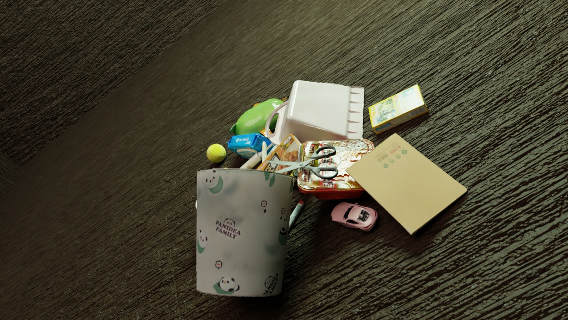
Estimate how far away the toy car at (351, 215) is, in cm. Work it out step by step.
Endpoints: (333, 209), (376, 222)
True span ~ 10.0 cm
Span in pixels = sqrt((376 - 333)**2 + (222 - 209)**2) = 45 px
Focal length ~ 410 px
Depth = focal length * true span / span in pixels = 410 * 10.0 / 45 = 91.1 cm
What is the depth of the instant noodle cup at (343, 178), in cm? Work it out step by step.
Endpoints: (299, 148), (373, 148)
True span ~ 17.6 cm
Span in pixels = 373 - 299 = 74 px
Depth = focal length * true span / span in pixels = 410 * 17.6 / 74 = 97.5 cm
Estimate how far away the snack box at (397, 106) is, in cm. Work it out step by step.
Endpoints: (370, 121), (423, 98)
True span ~ 14.8 cm
Span in pixels = sqrt((423 - 370)**2 + (121 - 98)**2) = 58 px
Depth = focal length * true span / span in pixels = 410 * 14.8 / 58 = 104.6 cm
